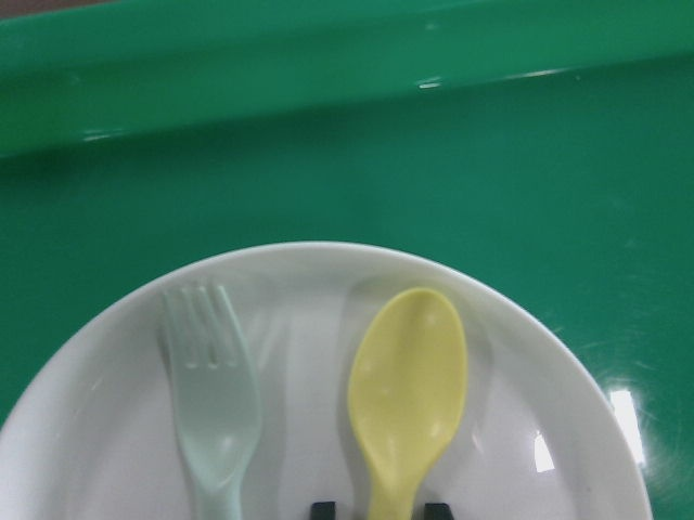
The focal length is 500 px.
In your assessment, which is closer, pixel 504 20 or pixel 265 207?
pixel 504 20

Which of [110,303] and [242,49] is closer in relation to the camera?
[242,49]

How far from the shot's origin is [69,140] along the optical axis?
151mm

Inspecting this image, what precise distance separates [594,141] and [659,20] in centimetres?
3.7

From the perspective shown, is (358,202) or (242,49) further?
(358,202)

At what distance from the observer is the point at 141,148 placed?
0.500ft

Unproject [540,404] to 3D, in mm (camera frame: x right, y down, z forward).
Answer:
(57, 42, 148)

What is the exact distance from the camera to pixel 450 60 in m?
0.147

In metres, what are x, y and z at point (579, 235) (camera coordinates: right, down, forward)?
(0.073, -0.008, 0.157)

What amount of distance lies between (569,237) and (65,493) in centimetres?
16.9

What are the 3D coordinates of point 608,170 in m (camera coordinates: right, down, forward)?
(0.082, -0.029, 0.157)

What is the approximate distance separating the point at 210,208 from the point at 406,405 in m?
0.083

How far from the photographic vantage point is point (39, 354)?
153 millimetres

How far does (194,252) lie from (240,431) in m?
0.055

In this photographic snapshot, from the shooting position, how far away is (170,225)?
15.4cm

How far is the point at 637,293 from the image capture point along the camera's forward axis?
0.157m

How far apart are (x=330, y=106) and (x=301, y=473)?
0.111m

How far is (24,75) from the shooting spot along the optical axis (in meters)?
0.124

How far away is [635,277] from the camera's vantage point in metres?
0.157

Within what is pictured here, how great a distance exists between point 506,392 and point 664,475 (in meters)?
0.060

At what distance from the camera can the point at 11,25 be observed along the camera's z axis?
0.120 meters
